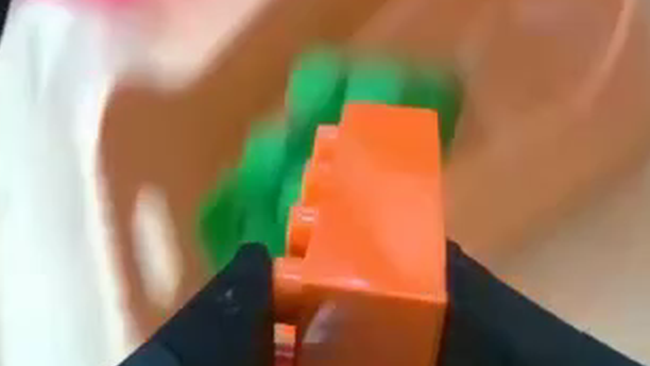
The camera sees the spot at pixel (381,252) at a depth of 9.4 cm.
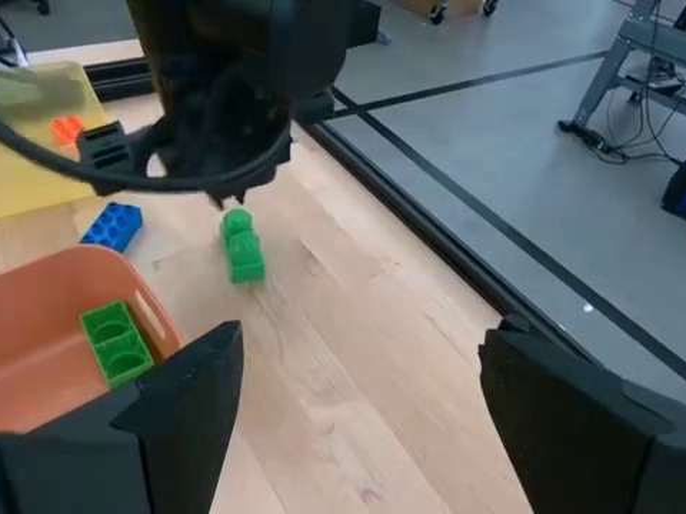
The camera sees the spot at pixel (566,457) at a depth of 7.6 cm.
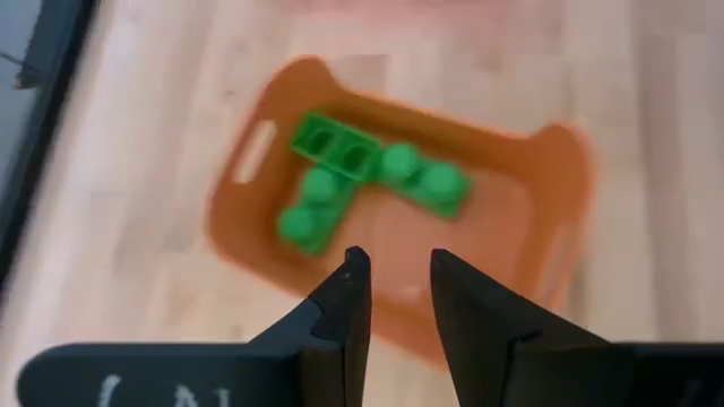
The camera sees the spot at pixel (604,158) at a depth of 25.1 cm.
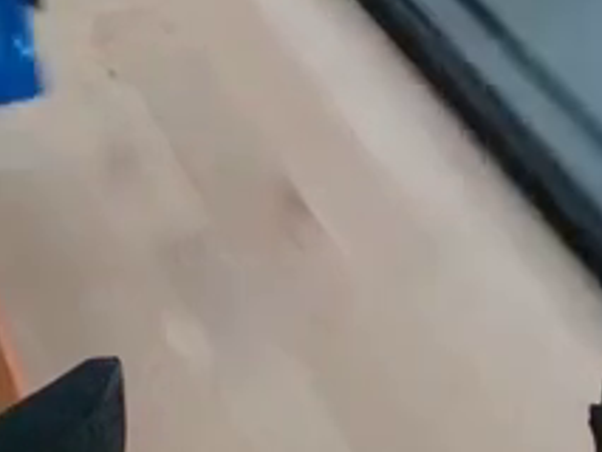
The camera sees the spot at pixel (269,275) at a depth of 40.0 cm.
